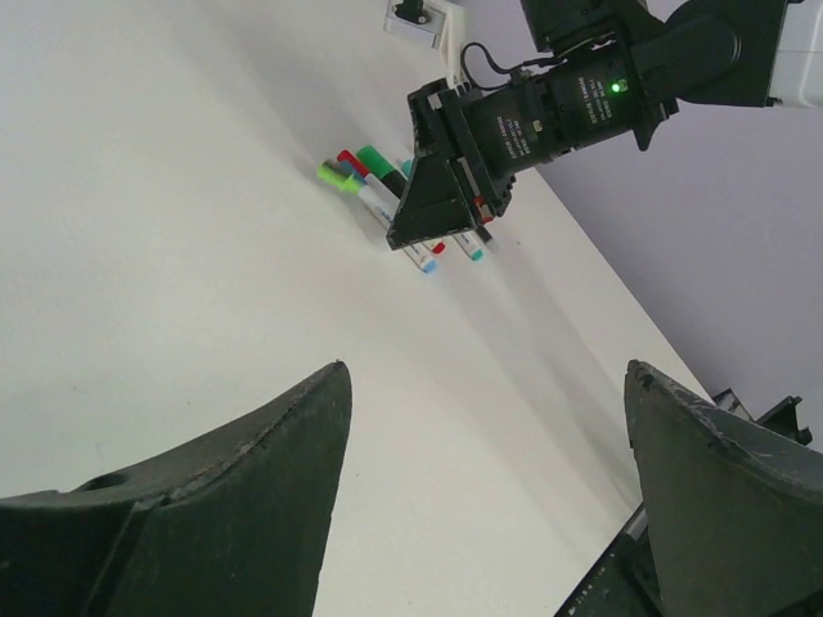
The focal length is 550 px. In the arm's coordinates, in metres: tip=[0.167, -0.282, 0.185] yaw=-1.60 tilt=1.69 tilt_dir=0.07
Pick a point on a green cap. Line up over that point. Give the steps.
Green cap: at (372, 160)
Going straight down, the gripper lands at: (240, 589)
Gap right in the picture ~ -0.014 m (measured in the arm's xy plane; from this camera angle, the point appears right of the landing spot)
Gap up in the picture ~ 0.360 m
Picture right, in the arm's axes = (cos(yaw), sin(yaw)) = (cos(-1.60), sin(-1.60)) = (-0.029, -1.000)
Picture up, in the arm's axes = (-sin(yaw), cos(yaw)) = (1.000, -0.029)
Move = gap right * picture right + gap up * picture up = -0.014 * (-0.029, -1.000) + 0.360 * (1.000, -0.029) = (0.360, 0.004) m
Target = tip + move = (0.167, -0.282) + (0.360, 0.004) = (0.527, -0.278) m
Length of the move = sqrt(0.360**2 + 0.004**2) = 0.360 m
Lined up to begin with (within 0.02 m)? 0.360 >= 0.02, so no
